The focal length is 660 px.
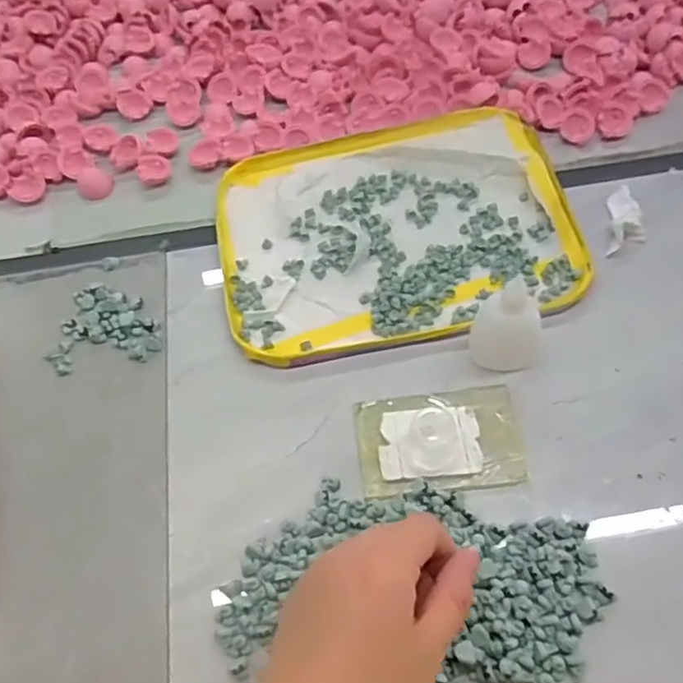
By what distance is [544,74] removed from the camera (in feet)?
2.035

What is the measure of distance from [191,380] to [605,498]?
295mm

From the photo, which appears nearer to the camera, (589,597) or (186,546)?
(589,597)

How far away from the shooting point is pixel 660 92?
585 mm

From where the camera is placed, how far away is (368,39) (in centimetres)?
65.6

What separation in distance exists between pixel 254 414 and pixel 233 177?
0.730 ft

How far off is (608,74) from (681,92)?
0.240 ft

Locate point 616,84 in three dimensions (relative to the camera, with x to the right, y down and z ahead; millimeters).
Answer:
(246, -230, 583)

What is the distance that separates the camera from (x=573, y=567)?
386mm

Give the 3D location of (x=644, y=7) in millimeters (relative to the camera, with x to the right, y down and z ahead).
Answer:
(297, -327, 637)

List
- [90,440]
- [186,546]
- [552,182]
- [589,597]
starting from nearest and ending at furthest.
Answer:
1. [589,597]
2. [186,546]
3. [90,440]
4. [552,182]

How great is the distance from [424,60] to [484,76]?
65 mm

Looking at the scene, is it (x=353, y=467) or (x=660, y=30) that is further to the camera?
(x=660, y=30)

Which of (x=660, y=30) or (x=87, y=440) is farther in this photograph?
(x=660, y=30)

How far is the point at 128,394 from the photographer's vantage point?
47.9 cm

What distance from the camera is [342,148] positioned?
578 mm

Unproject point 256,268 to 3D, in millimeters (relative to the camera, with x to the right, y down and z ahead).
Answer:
(-68, -58, 524)

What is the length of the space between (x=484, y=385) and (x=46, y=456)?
30.6 cm

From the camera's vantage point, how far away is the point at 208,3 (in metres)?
0.702

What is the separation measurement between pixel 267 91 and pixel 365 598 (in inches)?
19.74

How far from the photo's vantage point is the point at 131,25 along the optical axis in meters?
0.684

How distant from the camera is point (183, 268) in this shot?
534mm

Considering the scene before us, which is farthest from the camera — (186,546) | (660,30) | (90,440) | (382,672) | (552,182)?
(660,30)
